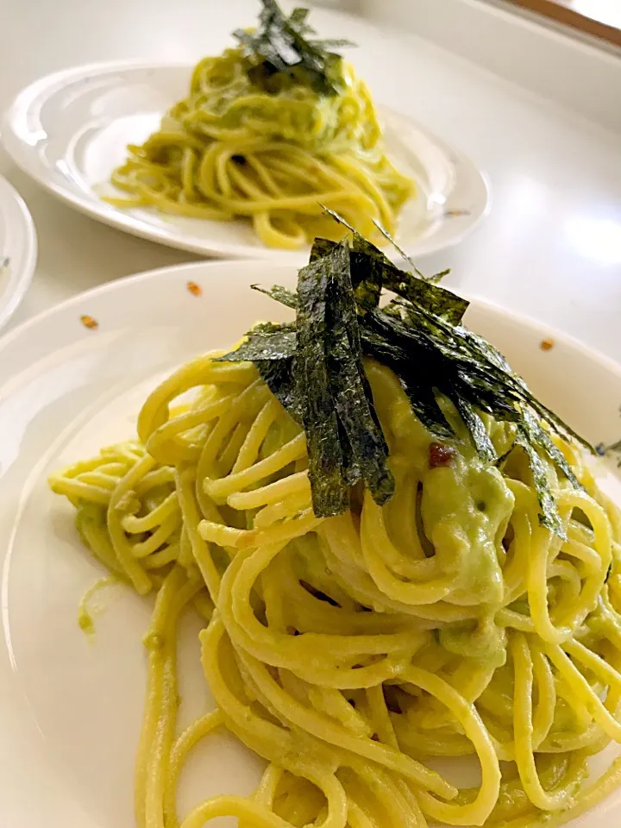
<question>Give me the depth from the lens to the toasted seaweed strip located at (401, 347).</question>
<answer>Around 10.4 in</answer>
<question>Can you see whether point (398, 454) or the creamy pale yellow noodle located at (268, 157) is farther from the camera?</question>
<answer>The creamy pale yellow noodle located at (268, 157)</answer>
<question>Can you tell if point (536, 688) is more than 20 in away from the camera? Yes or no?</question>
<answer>No</answer>
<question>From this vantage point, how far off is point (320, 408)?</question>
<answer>Around 9.9 in</answer>
